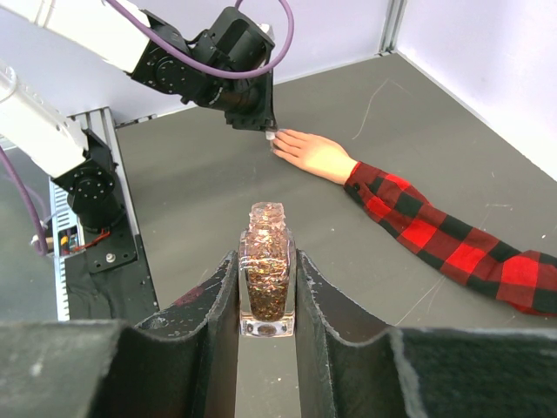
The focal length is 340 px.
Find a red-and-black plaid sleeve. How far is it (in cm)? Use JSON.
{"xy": [520, 279], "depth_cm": 43.5}
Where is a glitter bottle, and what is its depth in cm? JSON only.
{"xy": [267, 248], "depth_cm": 12.1}
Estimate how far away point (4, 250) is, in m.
0.529
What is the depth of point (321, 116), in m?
0.717
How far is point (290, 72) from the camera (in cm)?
86.8
